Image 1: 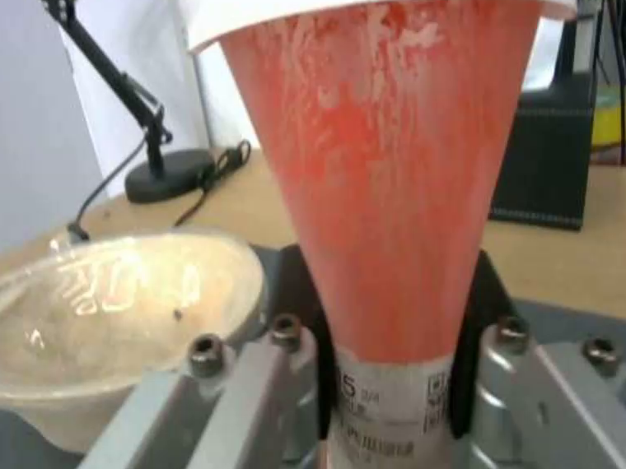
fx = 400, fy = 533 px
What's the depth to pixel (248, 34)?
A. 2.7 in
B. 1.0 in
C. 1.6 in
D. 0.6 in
A

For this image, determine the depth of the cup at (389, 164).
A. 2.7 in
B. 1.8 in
A

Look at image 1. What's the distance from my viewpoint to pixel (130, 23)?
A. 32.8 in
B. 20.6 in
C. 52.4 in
A

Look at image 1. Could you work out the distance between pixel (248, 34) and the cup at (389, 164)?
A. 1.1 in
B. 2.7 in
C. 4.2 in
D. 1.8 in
A

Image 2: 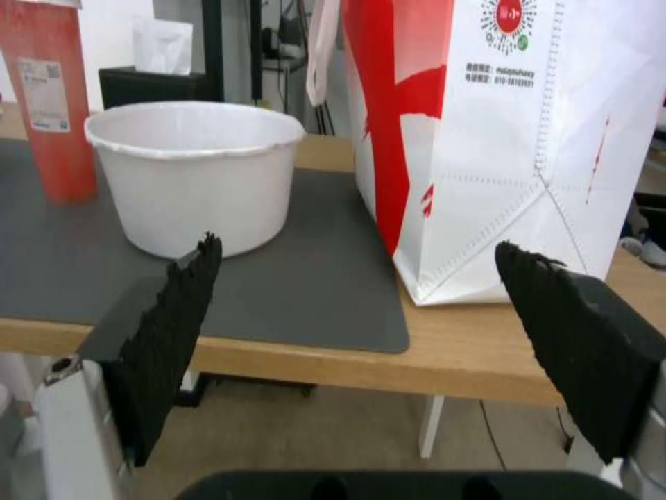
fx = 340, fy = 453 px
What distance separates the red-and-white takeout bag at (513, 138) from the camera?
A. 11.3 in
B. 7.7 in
A

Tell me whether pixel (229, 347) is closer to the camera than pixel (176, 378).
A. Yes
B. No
B

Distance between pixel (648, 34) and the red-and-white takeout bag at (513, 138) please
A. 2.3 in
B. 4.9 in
B

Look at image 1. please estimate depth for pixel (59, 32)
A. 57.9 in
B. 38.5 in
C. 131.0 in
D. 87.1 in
B

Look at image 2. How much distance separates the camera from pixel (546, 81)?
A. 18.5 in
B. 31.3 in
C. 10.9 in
C

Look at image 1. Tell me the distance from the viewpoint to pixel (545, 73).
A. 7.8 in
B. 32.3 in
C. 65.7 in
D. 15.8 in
D

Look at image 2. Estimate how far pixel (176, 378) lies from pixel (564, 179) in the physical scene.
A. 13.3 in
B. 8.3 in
A

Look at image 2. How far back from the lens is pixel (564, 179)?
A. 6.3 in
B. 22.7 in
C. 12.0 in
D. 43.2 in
C

